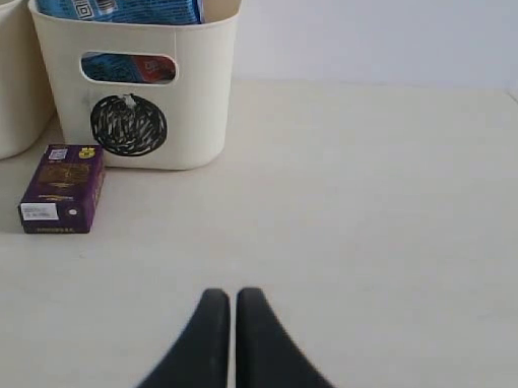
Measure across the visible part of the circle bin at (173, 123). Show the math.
Actual span ≈ 15.6 cm
Opposite edges: (54, 94), (232, 61)
Span in pixels = sqrt((232 - 54)^2 + (94 - 61)^2) = 181 px
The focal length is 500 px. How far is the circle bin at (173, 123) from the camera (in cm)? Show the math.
Depth = focal length * actual span / span in pixels = 500 * 15.6 / 181 = 43.1 cm
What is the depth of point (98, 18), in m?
0.430
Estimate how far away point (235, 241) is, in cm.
39.8
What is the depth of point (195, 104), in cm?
43.2
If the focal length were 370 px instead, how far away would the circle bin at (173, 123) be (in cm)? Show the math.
Depth = focal length * actual span / span in pixels = 370 * 15.6 / 181 = 31.9 cm
